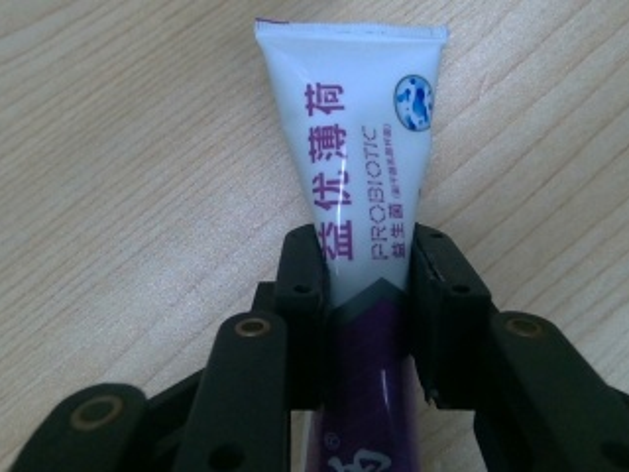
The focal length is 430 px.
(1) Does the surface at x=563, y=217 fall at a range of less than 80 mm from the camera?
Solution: no
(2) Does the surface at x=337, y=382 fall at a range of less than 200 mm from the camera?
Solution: yes
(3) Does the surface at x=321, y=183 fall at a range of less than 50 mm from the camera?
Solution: no
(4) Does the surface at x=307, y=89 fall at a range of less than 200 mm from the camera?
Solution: yes
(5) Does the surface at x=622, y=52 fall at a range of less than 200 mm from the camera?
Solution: yes
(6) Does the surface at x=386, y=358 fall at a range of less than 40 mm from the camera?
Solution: no
